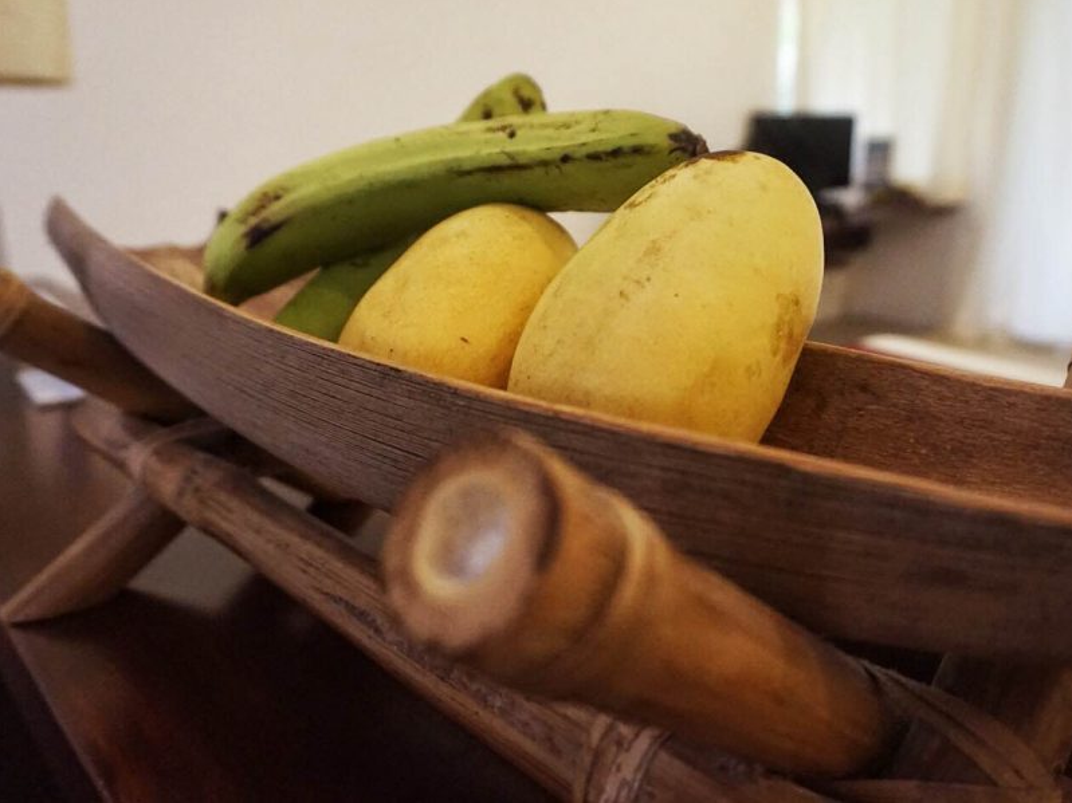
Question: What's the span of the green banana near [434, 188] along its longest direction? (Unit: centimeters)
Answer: Probably 19.9 centimeters.

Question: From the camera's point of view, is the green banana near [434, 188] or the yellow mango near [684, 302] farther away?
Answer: My answer is the green banana.

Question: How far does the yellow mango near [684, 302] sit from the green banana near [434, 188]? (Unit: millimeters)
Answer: 161 millimeters or so.

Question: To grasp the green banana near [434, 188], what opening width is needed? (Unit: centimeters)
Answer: Around 3.6 centimeters across.

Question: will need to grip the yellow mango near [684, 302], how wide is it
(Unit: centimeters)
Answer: Maybe 7.5 centimeters.

